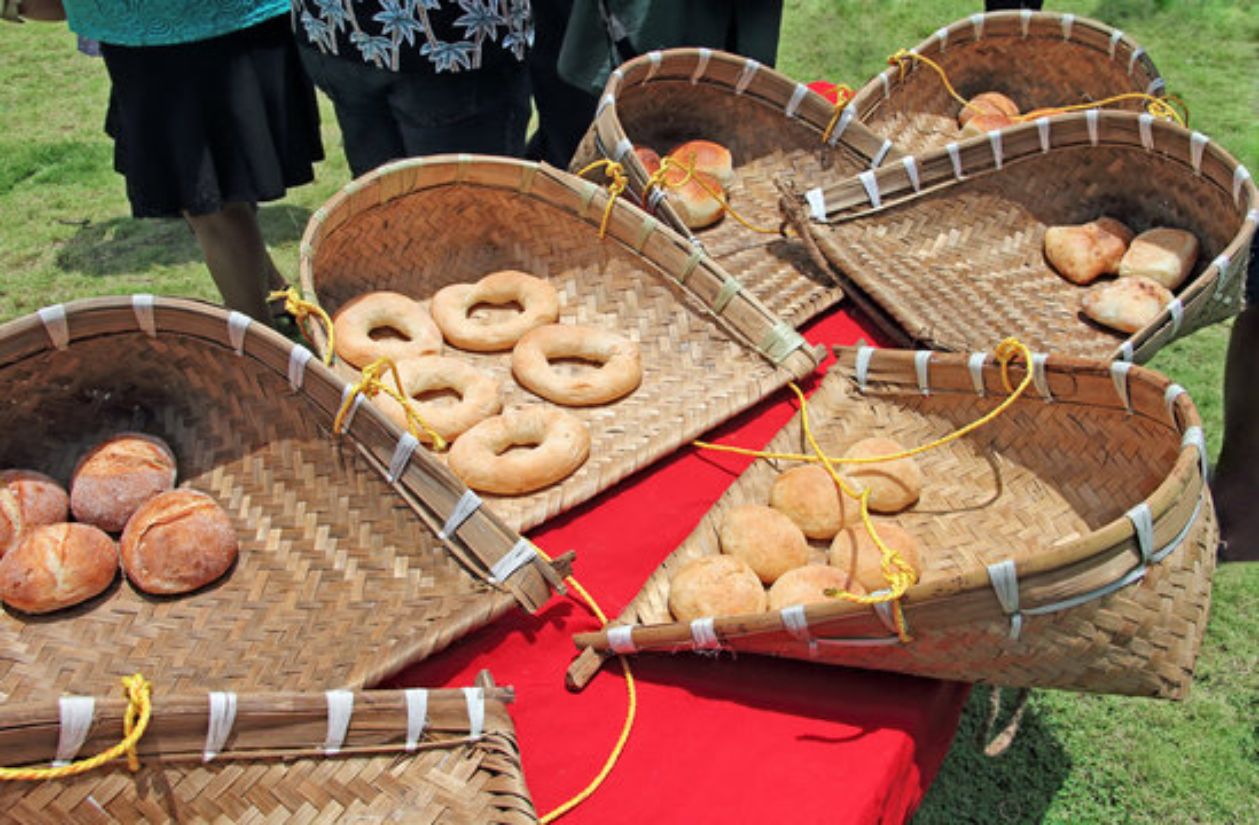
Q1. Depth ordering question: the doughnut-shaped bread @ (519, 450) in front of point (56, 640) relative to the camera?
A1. nope

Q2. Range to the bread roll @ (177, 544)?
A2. 109.2 centimetres

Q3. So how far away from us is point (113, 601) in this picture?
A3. 109.4 centimetres

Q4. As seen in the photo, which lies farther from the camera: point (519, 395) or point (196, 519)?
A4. point (519, 395)

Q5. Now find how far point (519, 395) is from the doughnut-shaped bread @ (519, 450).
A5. 9.5 centimetres

